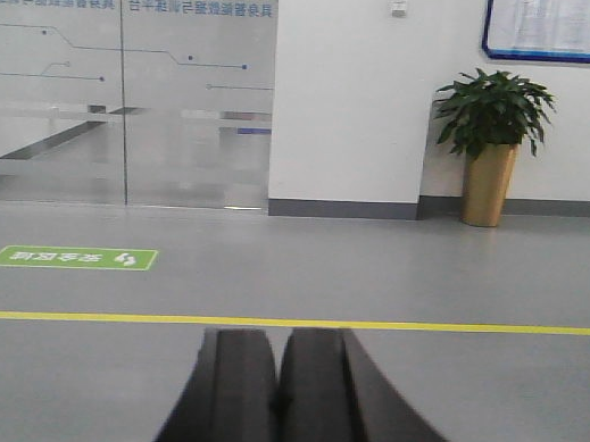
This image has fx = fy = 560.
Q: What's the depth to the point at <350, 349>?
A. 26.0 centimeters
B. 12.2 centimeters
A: B
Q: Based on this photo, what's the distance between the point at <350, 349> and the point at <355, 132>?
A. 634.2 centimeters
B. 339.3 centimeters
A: B
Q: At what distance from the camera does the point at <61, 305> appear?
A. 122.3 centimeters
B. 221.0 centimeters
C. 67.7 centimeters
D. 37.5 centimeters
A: B
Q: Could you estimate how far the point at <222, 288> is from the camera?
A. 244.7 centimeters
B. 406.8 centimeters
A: A
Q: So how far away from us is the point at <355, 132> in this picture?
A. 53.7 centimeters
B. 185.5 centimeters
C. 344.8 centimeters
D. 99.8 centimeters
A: C
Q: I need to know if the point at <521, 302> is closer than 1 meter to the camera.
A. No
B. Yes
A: A
